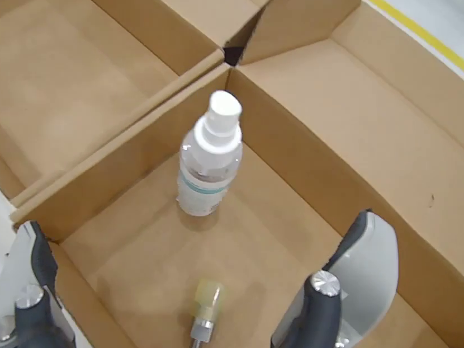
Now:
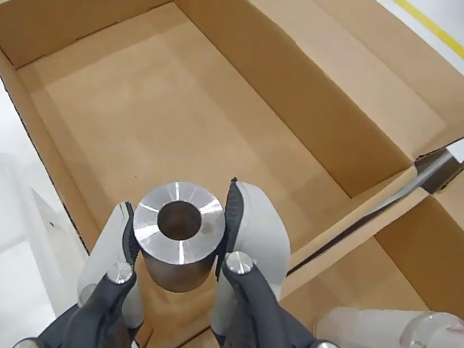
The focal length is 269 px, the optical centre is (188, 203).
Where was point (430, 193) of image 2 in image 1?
[232, 66]
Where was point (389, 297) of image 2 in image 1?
hidden
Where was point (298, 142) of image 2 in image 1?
[162, 64]
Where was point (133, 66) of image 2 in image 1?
[19, 24]
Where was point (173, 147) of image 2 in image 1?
[56, 82]
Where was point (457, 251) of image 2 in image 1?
[265, 108]
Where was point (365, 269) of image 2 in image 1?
hidden
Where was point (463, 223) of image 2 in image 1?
[263, 84]
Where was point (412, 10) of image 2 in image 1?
out of view
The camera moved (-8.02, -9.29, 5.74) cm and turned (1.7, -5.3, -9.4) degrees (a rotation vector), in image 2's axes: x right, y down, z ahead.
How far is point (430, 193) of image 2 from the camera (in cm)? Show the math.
Same point in image 1: (232, 66)
Lens distortion: too large to triangulate
Estimated depth ≈ 16.7 cm
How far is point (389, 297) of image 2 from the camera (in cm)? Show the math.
Same point in image 1: hidden, so can't triangulate
Estimated depth ≈ 20.6 cm
